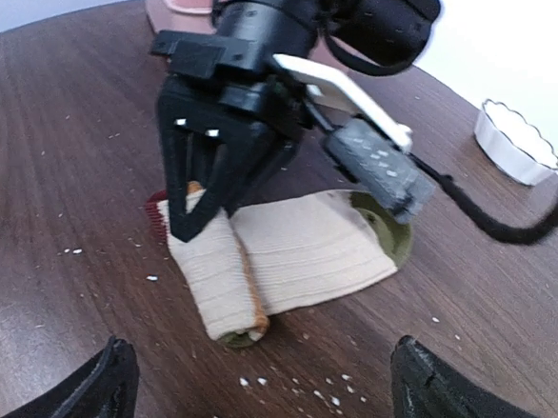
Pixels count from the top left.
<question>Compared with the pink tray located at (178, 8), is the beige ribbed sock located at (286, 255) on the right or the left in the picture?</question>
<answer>right</answer>
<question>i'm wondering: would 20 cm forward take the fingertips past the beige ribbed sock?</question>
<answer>yes</answer>
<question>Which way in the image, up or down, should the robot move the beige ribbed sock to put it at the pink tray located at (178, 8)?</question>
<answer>up</answer>
